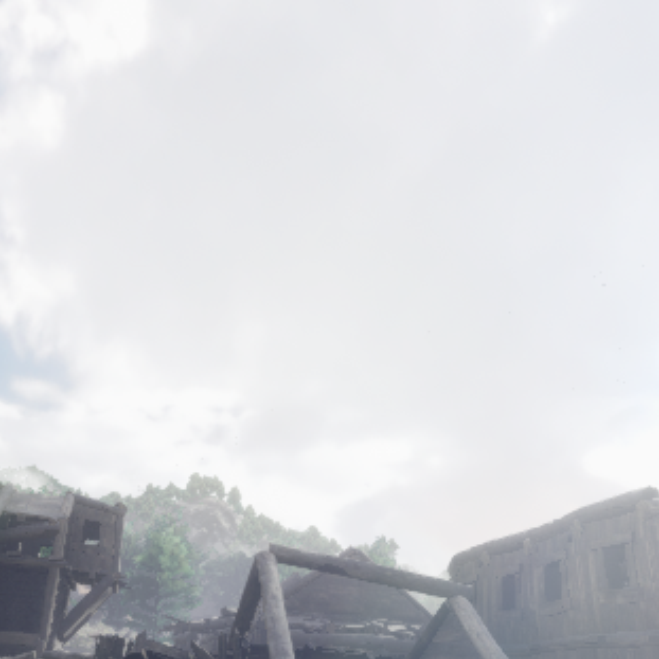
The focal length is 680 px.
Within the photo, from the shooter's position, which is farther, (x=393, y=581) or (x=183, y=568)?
(x=183, y=568)

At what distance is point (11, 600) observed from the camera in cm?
2528

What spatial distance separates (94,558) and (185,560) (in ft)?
61.0

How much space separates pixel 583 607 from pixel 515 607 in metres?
2.81

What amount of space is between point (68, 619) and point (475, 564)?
16.5 m

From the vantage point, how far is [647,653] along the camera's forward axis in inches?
529

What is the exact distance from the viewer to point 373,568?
16072 millimetres

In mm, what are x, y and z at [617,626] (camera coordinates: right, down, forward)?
(6147, 6514, 14426)

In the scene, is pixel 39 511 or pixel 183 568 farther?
pixel 183 568

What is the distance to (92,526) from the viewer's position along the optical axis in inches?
1242

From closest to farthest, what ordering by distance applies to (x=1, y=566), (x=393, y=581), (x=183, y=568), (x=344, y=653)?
(x=393, y=581) < (x=344, y=653) < (x=1, y=566) < (x=183, y=568)

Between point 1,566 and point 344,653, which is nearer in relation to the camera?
point 344,653

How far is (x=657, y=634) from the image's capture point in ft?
43.3

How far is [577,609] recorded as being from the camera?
15.7 metres

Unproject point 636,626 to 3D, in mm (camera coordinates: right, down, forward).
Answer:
(6327, 6288, 13946)

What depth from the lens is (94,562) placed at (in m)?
27.0

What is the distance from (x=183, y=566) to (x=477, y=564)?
97.3 feet

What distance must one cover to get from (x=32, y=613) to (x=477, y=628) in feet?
62.5

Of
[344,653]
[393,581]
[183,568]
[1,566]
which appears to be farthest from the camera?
[183,568]

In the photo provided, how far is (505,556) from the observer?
19.2 m

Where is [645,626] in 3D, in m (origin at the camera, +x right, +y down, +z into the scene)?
(6.40, 6.19, 13.74)

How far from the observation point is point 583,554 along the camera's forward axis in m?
15.9

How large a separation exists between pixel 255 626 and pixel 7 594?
10.1m
